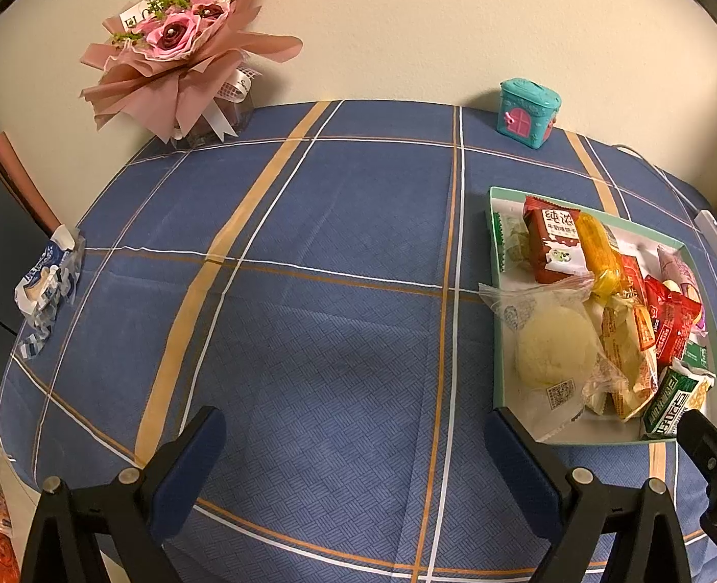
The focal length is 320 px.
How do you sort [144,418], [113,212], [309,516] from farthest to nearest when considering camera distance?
[113,212], [144,418], [309,516]

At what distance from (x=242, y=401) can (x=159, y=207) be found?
1.042ft

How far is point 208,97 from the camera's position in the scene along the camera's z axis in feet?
1.034

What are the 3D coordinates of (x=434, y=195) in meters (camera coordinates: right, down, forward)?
(0.079, -0.101, 0.311)

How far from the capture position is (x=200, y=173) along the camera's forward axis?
1.295ft

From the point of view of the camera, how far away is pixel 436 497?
163 mm

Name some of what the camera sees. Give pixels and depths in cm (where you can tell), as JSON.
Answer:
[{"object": "pink flower bouquet", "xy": [178, 51]}, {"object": "teal toy house", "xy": [528, 115], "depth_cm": 33.2}]

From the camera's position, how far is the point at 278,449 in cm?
18.9

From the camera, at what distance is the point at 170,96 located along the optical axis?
0.311 metres

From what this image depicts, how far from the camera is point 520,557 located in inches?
5.03

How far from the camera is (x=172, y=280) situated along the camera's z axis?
0.284m

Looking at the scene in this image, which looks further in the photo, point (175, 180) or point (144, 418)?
point (175, 180)

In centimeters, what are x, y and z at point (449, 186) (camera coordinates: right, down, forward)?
(9.8, -11.6, 31.8)

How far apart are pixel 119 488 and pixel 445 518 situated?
0.182m

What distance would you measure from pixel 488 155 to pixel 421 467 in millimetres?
361

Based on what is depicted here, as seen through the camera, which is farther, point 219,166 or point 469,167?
point 219,166

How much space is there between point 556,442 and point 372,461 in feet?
0.425

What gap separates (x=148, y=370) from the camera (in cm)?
22.9
